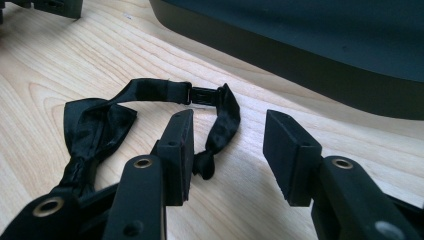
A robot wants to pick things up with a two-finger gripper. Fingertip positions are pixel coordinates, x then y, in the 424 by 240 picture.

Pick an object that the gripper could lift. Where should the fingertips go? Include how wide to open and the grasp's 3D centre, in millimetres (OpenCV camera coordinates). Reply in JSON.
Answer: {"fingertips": [[190, 133], [261, 120]], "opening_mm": 42, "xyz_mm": [8, 4, 130]}

